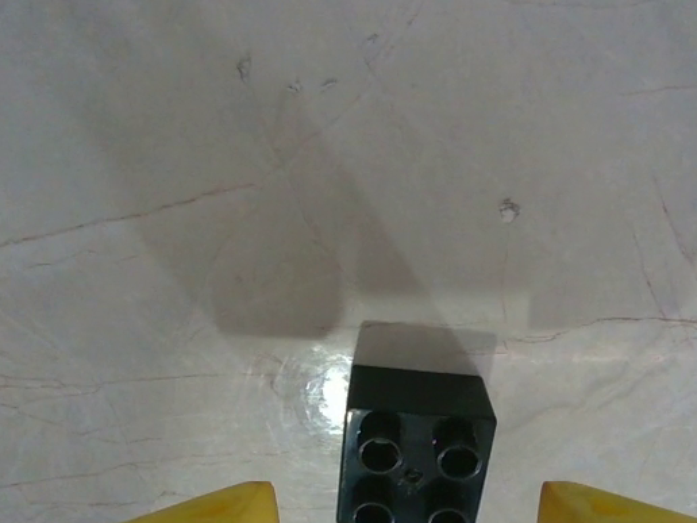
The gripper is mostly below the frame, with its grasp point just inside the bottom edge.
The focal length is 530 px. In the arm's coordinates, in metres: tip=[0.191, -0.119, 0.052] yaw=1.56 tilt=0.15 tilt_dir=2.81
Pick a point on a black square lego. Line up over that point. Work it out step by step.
Black square lego: at (415, 449)
Going straight down, the gripper lands at: (402, 454)
Error right in the image ≈ 0.003 m
Error up in the image ≈ -0.002 m
Image right, in the arm's axes = (cos(yaw), sin(yaw)) = (cos(1.56), sin(1.56)) = (0.011, 1.000)
Image up, in the arm's axes = (-sin(yaw), cos(yaw)) = (-1.000, 0.011)
Move = error right × image right + error up × image up = 0.003 × (0.011, 1.000) + (-0.002) × (-1.000, 0.011) = (0.002, 0.003) m
Target = tip + move = (0.191, -0.119) + (0.002, 0.003) = (0.193, -0.116) m
Length of the move = √(0.002² + 0.003²) = 0.004 m
Lined up already (within 0.02 m)? 0.004 < 0.02, so yes
